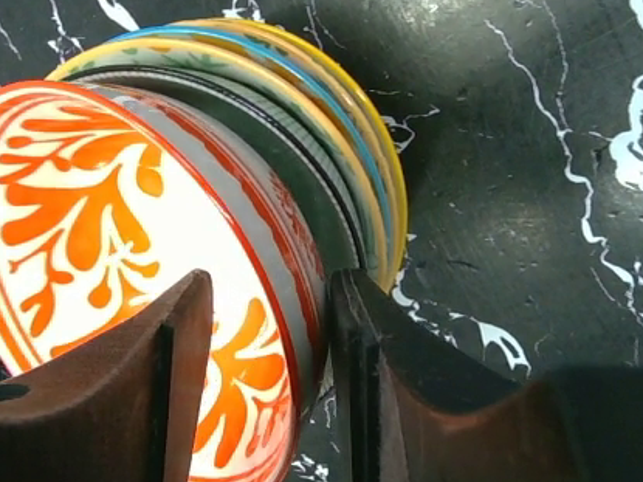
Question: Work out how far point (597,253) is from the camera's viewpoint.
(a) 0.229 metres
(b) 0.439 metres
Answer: a

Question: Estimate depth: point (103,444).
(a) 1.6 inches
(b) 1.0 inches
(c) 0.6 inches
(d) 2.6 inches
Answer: d

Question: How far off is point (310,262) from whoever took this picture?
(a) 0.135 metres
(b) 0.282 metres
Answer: a

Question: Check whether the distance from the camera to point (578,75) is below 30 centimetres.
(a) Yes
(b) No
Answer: a

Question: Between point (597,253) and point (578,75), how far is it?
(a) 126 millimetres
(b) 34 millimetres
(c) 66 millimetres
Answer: c

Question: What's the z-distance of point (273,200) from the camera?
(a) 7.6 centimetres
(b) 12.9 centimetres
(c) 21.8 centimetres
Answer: b

